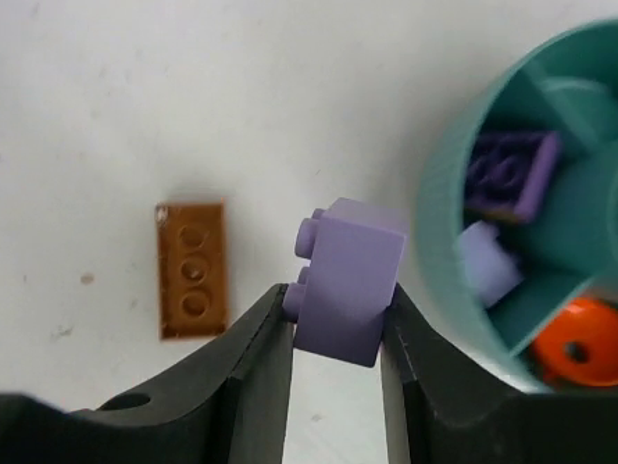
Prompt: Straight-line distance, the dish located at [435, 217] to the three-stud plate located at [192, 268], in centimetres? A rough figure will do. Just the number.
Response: 12

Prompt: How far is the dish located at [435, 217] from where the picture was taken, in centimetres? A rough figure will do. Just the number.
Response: 21

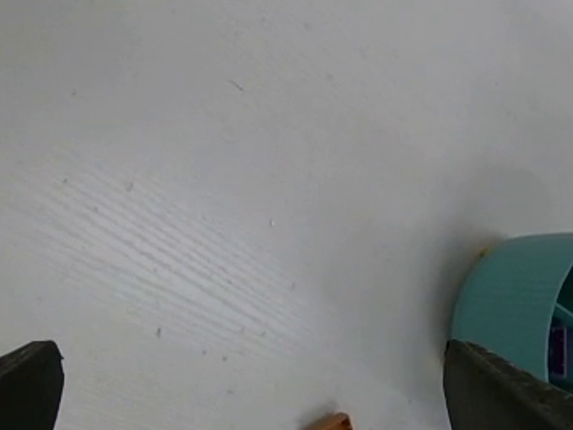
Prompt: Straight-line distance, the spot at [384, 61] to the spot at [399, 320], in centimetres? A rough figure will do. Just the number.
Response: 17

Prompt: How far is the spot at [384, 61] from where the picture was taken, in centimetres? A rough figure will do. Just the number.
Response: 44

